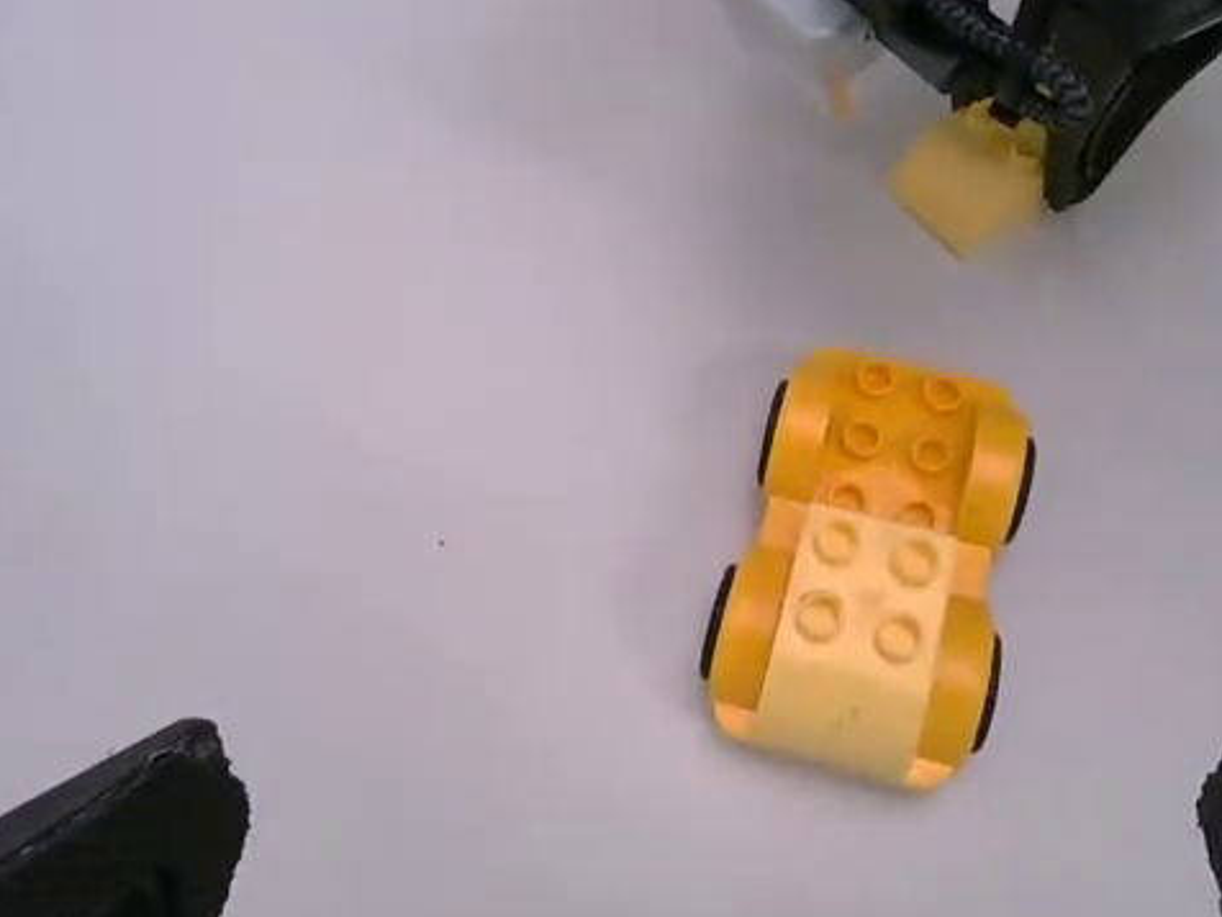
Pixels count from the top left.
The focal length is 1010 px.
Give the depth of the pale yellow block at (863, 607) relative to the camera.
20cm
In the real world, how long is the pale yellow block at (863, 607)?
5cm
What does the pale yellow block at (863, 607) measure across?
3cm
